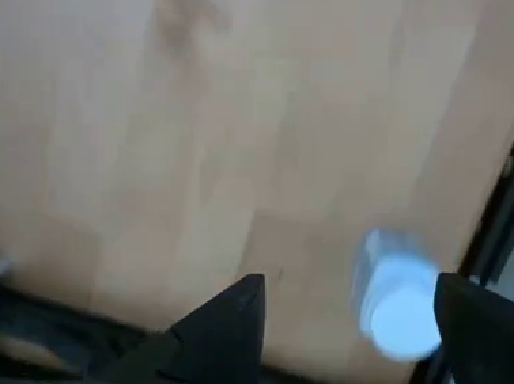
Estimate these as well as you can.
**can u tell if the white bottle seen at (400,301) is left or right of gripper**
right

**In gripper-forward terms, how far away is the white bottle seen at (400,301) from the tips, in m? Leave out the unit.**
0.117

